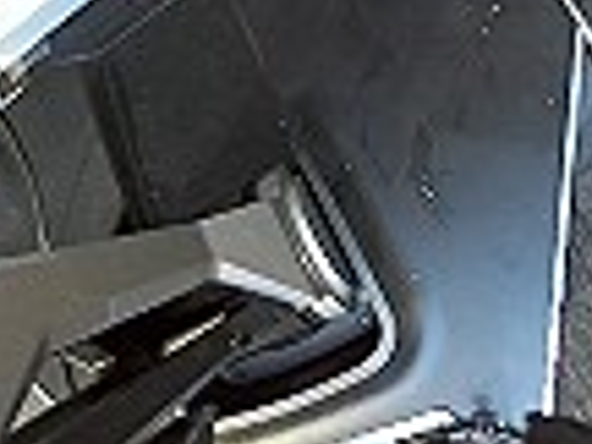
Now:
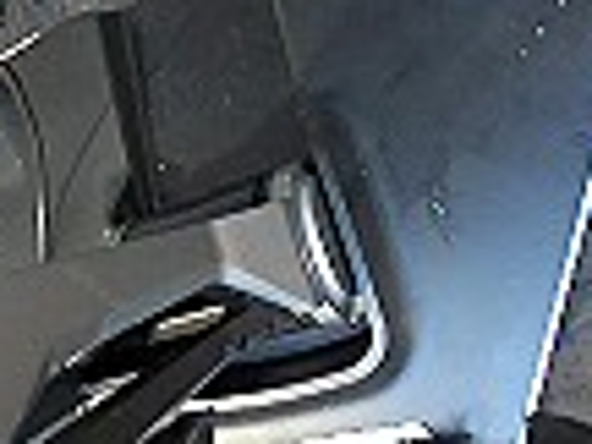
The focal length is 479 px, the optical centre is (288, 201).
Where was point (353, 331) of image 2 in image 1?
[363, 331]
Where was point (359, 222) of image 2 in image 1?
[349, 215]
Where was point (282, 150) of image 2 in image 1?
[267, 159]
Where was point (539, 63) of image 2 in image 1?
[500, 38]
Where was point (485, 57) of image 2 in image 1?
[447, 41]
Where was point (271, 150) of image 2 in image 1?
[257, 161]
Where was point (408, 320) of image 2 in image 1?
[413, 305]
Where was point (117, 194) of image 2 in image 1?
[113, 226]
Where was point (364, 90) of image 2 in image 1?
[338, 90]
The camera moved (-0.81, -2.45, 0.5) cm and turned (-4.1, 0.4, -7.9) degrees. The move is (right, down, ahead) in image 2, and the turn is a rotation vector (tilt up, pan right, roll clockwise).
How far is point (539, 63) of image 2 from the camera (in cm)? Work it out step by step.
Same point in image 1: (500, 38)
Lens distortion: small
Without the rotation = (500, 38) rotated by (4.1, -0.4, 7.9) degrees = (525, 31)
Parallax in y = 31 − 63 = -32 px
Pixels from centre = 31 − 201 = -170 px
Depth = (focal length × move down − pixels from centre × move ahead) / parallax = (479 × (-2.45) − (-170) × 0.5) / (-32) = (-1173.55 − (-85)) / (-32) = -1088.55 / (-32) = 34.0 cm
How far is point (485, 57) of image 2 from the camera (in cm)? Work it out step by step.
Same point in image 1: (447, 41)
Lens distortion: small
Without the rotation = (447, 41) rotated by (4.1, -0.4, 7.9) degrees = (471, 26)
Parallax in y = 26 − 57 = -31 px
Pixels from centre = 26 − 201 = -175 px
Depth = (focal length × move down − pixels from centre × move ahead) / parallax = (479 × (-2.45) − (-175) × 0.5) / (-31) = (-1173.55 − (-87.5)) / (-31) = -1086.05 / (-31) = 35.0 cm
